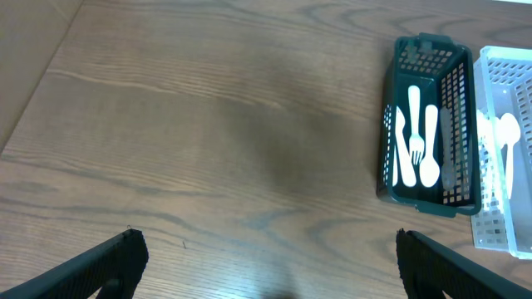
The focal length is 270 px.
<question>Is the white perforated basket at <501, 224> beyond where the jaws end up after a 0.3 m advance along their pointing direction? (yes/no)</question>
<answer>no</answer>
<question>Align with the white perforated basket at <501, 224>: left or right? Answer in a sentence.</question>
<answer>Horizontally, the white perforated basket at <501, 224> is offset from the gripper to the right.</answer>
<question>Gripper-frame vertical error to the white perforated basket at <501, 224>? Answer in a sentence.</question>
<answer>The up/down offset of the white perforated basket at <501, 224> from the tool axis, in the gripper's own frame, is 0.189 m down.</answer>
